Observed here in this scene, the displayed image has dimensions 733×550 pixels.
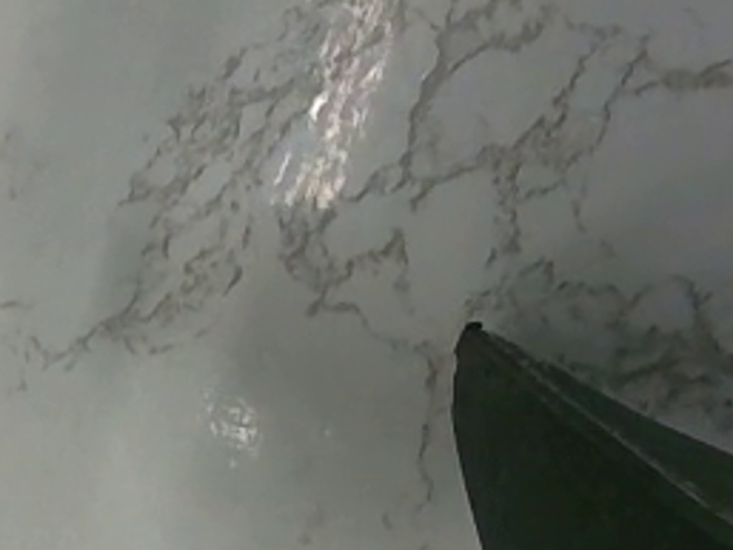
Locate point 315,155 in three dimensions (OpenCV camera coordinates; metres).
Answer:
(-0.008, -0.017, 0.162)

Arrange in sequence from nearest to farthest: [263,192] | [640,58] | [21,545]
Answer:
[640,58], [263,192], [21,545]

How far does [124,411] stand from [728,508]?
0.109m

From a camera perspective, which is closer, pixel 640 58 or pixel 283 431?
pixel 640 58

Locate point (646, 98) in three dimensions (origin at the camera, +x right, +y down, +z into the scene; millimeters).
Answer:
(34, -22, 146)

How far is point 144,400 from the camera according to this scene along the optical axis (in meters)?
0.179

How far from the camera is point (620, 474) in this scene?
105mm

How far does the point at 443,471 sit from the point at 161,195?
5.9 cm

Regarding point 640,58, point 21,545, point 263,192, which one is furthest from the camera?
point 21,545

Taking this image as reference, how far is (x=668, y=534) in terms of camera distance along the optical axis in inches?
3.79

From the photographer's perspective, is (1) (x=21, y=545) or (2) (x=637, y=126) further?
(1) (x=21, y=545)

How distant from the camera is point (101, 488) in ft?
0.608

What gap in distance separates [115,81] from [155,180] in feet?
0.056

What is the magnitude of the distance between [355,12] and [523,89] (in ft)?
0.084

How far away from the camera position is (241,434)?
174 millimetres

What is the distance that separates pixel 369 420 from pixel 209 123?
0.050m

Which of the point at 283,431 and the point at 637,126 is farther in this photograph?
the point at 283,431

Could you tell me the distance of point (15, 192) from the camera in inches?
7.12

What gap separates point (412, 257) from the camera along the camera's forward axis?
0.525ft

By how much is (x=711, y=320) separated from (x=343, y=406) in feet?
0.168

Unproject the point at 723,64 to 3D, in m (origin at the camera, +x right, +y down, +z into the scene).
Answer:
(0.042, -0.026, 0.143)

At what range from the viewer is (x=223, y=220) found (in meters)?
0.169

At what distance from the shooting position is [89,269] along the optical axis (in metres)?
0.178
